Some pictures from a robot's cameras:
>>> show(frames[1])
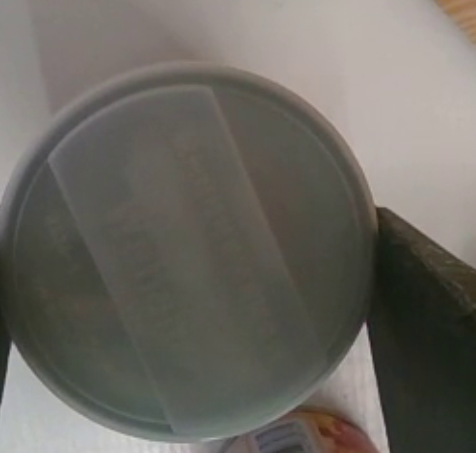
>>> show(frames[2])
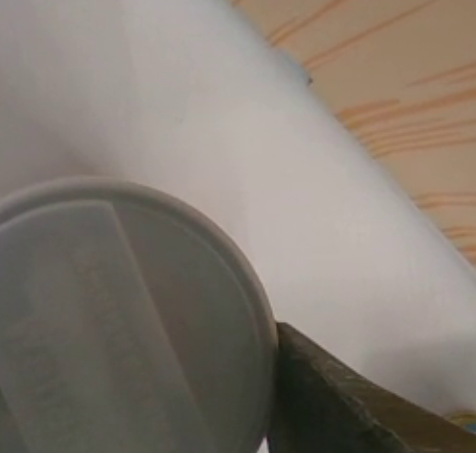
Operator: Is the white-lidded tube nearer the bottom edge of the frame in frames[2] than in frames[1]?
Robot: yes
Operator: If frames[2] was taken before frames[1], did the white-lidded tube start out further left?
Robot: yes
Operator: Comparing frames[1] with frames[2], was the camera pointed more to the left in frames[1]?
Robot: yes
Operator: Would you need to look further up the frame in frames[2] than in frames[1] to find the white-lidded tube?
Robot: no
